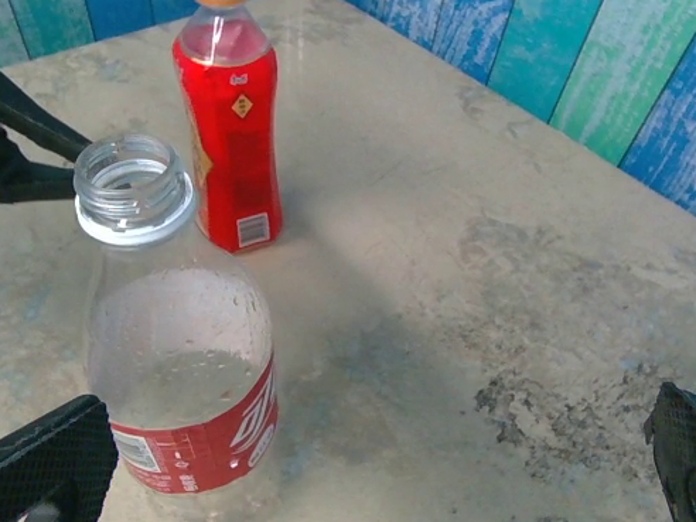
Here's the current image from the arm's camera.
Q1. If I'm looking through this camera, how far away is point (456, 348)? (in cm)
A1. From where the picture was taken, point (456, 348) is about 41.6 centimetres away.

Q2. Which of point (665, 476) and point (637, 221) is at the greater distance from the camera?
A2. Of the two, point (665, 476) and point (637, 221), the farther is point (637, 221).

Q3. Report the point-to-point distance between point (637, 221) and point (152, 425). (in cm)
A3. Point (637, 221) and point (152, 425) are 48.7 centimetres apart.

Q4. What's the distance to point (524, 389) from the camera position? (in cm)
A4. From the viewpoint of this photo, point (524, 389) is 39.7 centimetres away.

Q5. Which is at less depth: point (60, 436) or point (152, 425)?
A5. Between point (152, 425) and point (60, 436), the nearer to the camera turns out to be point (60, 436).

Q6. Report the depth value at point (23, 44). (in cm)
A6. Point (23, 44) appears at a camera distance of 66.0 centimetres.

